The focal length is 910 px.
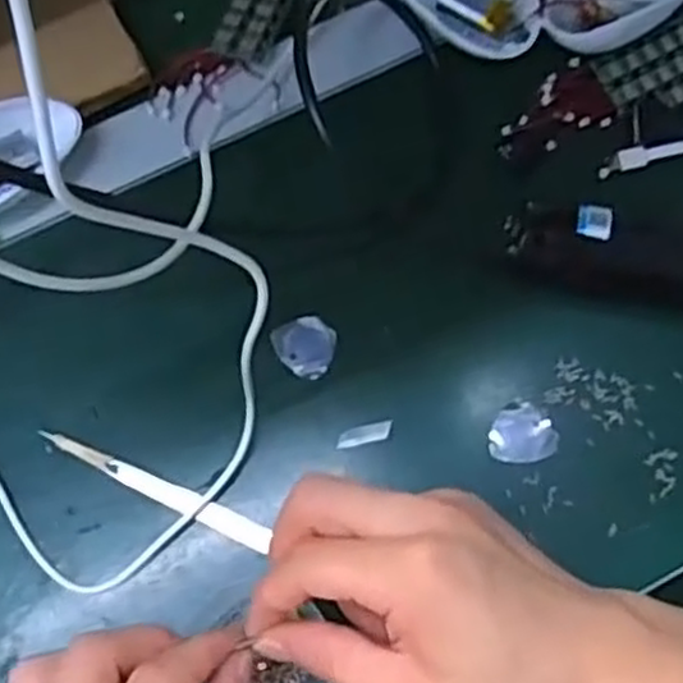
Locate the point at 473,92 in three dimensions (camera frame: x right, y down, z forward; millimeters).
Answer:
(70, -132, 492)

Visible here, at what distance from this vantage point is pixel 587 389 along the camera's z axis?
1.477ft

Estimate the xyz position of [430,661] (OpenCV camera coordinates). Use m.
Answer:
(0.030, 0.109, 0.303)

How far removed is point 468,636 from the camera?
29.8 cm

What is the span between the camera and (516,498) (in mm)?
436

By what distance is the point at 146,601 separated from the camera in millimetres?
416

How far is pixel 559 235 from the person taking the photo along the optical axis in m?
0.468

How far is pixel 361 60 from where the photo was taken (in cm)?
49.1

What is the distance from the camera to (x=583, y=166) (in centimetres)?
48.3

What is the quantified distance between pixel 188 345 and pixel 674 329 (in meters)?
0.245

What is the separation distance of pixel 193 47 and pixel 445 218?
168 millimetres

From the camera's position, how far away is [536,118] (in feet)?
1.598

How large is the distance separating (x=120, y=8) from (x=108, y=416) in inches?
9.21

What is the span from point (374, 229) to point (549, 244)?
0.089m

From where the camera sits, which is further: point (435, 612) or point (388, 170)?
point (388, 170)

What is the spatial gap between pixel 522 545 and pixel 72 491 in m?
0.217

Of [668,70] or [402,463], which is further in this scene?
[668,70]

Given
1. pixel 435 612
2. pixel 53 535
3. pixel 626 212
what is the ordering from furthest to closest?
pixel 626 212
pixel 53 535
pixel 435 612

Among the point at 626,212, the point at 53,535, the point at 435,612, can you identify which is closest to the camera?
the point at 435,612

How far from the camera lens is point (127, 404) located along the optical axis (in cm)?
44.6

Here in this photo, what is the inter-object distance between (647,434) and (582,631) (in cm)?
15.6

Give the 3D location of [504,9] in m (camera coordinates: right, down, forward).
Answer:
(0.086, -0.174, 0.488)

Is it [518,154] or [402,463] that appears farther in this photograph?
[518,154]
